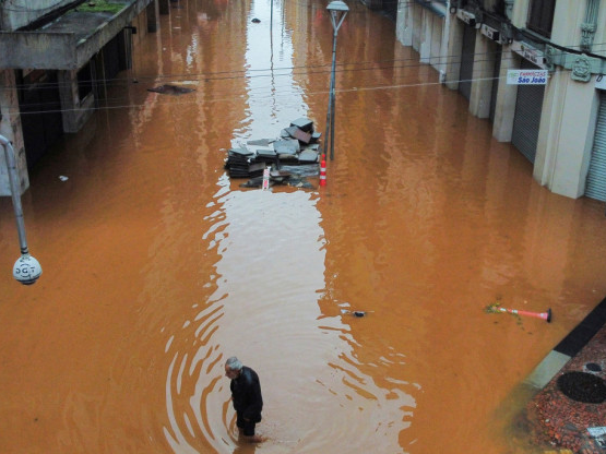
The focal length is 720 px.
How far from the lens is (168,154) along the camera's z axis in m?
22.2

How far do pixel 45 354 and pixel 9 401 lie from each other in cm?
130

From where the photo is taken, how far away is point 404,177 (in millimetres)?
20630

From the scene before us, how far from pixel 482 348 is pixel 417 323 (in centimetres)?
132

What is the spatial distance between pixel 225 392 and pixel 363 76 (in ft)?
82.9

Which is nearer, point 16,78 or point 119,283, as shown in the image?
point 119,283

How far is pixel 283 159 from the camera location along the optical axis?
2139 cm

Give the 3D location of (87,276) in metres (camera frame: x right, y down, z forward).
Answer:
(-4.39, 1.01, 14.68)

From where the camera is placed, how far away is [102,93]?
95.9ft

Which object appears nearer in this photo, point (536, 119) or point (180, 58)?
point (536, 119)

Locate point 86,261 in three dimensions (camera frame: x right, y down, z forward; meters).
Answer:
(-4.61, 0.73, 15.33)

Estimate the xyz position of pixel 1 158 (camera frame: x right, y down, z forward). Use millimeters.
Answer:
(-7526, -1704, 17967)

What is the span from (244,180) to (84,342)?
8852 millimetres

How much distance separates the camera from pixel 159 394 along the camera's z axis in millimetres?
11157

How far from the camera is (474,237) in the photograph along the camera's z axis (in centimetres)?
1683

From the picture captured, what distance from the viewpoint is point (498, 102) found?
79.0ft

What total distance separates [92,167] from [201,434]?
12.7 metres

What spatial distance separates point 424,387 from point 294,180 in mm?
10016

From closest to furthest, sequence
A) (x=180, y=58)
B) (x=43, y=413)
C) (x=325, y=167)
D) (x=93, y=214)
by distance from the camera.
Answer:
1. (x=43, y=413)
2. (x=93, y=214)
3. (x=325, y=167)
4. (x=180, y=58)

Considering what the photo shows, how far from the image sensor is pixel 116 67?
1287 inches

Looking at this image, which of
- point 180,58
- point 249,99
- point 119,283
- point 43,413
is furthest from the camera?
point 180,58

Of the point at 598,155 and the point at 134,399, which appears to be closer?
the point at 134,399

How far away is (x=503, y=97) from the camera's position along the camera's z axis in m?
23.5
